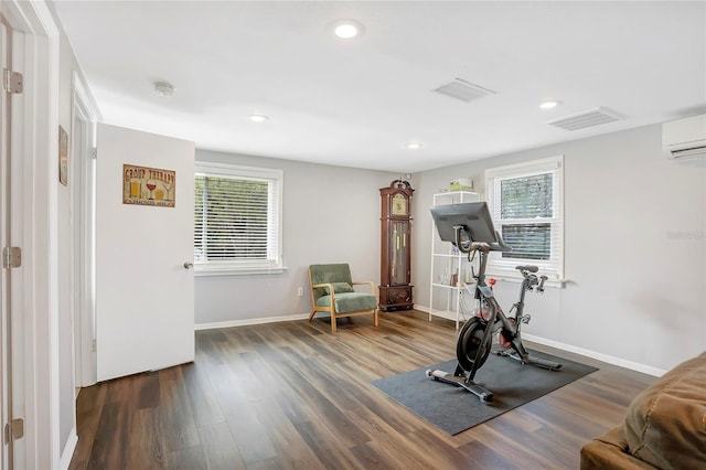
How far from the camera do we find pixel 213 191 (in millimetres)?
4727

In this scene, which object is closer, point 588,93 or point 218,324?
point 588,93

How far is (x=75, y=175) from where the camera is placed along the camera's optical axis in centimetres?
278

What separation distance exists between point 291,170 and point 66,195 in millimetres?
3370

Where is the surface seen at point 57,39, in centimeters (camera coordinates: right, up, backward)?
(-138, 91, -170)

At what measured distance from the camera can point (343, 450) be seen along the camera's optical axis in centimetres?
208

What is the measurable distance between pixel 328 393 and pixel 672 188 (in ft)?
11.4

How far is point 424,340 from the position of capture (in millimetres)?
4270

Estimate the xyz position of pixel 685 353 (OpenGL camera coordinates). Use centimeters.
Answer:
(289, -103, -317)

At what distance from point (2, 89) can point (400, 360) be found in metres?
3.38

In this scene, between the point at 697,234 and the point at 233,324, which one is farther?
the point at 233,324

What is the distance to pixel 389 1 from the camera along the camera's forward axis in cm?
164

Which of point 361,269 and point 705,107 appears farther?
point 361,269

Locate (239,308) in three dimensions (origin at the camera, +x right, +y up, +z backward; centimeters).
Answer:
(-150, -98, -485)

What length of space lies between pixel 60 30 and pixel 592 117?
12.4 feet

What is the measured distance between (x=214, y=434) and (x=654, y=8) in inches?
127

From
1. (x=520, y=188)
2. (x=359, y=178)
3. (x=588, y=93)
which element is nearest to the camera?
(x=588, y=93)

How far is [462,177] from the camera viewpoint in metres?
5.25

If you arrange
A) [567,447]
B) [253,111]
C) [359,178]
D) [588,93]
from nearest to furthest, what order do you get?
[567,447] < [588,93] < [253,111] < [359,178]

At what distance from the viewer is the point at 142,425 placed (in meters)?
2.31

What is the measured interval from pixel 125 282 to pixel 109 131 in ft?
4.12

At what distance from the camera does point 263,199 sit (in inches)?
199

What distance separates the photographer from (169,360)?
3.31 metres
